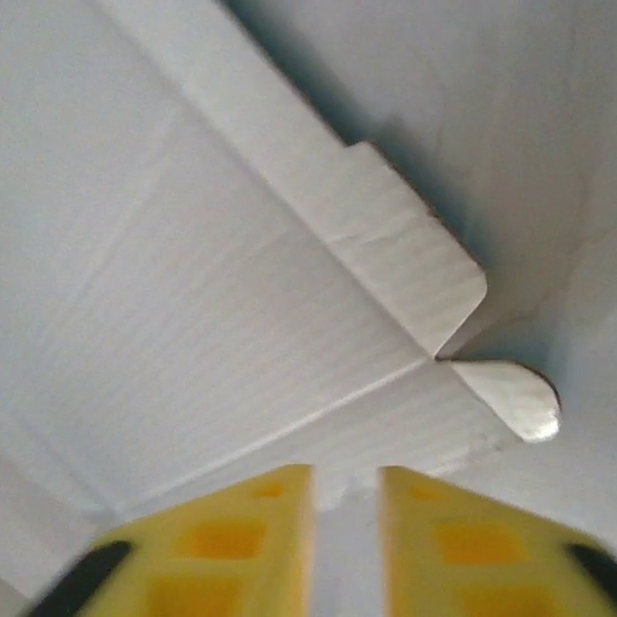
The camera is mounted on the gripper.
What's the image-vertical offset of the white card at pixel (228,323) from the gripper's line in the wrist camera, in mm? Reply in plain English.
In the eye-in-hand camera, the up/down gap between the gripper's aim and the white card at pixel (228,323) is 11 millimeters up.
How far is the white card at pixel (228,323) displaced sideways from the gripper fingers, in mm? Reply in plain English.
The left/right displacement of the white card at pixel (228,323) relative to the tool tip is 30 millimeters to the left.
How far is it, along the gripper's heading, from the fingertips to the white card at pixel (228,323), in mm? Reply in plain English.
The gripper's remaining advance to be level with the white card at pixel (228,323) is 44 millimeters.
